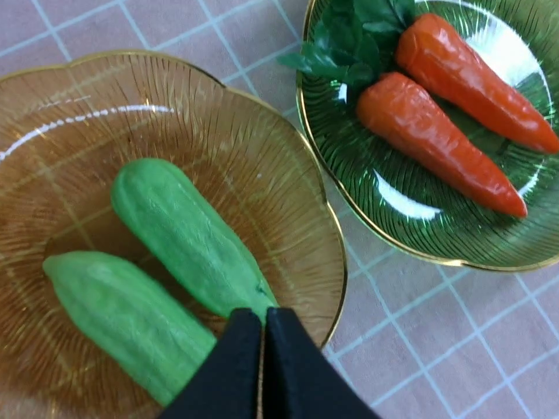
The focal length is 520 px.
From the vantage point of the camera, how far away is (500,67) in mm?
411

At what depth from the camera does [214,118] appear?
1.074ft

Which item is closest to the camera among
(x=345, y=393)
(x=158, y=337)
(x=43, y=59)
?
(x=345, y=393)

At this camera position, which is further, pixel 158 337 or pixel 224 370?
pixel 158 337

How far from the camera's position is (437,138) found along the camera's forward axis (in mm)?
349

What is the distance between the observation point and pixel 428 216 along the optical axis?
1.218 ft

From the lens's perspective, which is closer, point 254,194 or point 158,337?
point 158,337

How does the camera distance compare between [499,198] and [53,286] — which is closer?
[53,286]

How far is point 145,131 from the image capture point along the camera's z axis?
0.324 metres

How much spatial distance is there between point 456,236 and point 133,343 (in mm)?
225

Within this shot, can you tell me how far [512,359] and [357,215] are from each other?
157mm

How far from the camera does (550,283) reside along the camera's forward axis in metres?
0.393

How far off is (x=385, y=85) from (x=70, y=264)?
0.222 m

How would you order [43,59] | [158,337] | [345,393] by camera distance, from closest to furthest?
[345,393], [158,337], [43,59]

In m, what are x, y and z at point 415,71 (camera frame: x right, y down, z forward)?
(0.091, -0.093, 0.363)

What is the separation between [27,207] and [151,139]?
3.32 inches

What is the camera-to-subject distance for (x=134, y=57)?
301 millimetres

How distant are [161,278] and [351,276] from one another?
0.127m

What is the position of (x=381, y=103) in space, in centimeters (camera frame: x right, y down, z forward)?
(6.5, -6.8, 34.2)

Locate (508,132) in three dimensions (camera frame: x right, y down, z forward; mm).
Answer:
(160, -54, 381)

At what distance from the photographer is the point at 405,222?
358mm

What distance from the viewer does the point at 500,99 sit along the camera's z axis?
368 millimetres

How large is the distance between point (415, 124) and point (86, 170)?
20.9 centimetres
